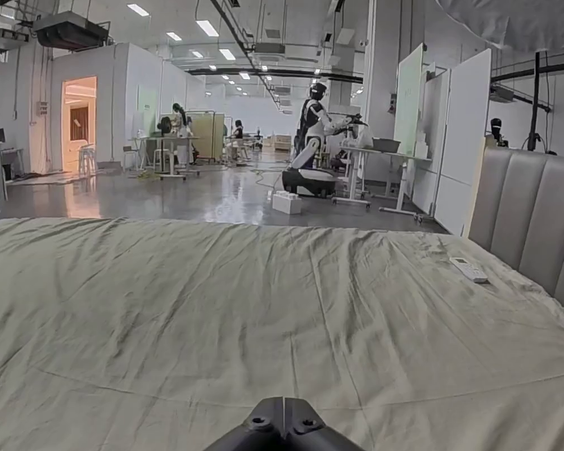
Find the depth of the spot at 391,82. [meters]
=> Roughly 5.364m from the viewpoint.
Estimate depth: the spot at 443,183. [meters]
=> 3.110m or so.
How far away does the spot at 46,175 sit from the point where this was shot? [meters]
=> That's 5.864m.
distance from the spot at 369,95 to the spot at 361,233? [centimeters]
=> roughly 525.2cm
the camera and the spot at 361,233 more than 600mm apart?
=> yes
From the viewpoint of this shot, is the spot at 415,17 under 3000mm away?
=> no
